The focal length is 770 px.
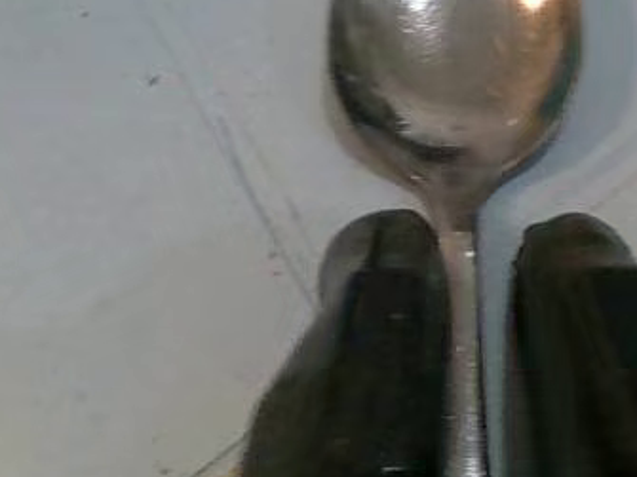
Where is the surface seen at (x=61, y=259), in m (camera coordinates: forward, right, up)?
(0.118, -0.038, -0.003)

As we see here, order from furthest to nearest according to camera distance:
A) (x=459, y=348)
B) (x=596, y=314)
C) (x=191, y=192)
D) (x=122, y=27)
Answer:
(x=122, y=27) > (x=191, y=192) > (x=459, y=348) > (x=596, y=314)

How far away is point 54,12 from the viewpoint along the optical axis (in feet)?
0.494

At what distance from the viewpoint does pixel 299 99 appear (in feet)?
0.411

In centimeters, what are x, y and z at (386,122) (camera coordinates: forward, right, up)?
(11.4, 1.0, 1.7)

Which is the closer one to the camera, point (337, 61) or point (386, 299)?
point (386, 299)

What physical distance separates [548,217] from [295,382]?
0.165ft

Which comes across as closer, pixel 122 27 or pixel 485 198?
pixel 485 198

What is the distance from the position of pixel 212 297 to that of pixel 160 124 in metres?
0.035

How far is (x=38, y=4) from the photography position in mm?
152

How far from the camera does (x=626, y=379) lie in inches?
2.55

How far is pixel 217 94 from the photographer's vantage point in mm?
130

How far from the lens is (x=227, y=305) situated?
107mm

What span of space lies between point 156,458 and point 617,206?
7.0 centimetres

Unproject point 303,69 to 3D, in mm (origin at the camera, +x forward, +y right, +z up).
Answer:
(129, -3, 29)

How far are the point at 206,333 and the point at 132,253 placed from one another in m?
0.019

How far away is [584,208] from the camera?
0.349ft

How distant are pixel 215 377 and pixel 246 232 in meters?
0.022

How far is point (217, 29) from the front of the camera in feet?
0.455

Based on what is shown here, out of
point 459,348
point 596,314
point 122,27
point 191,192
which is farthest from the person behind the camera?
point 122,27

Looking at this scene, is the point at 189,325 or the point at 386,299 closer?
the point at 386,299

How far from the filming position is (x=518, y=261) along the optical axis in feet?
0.312

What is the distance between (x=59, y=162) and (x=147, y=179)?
17 millimetres
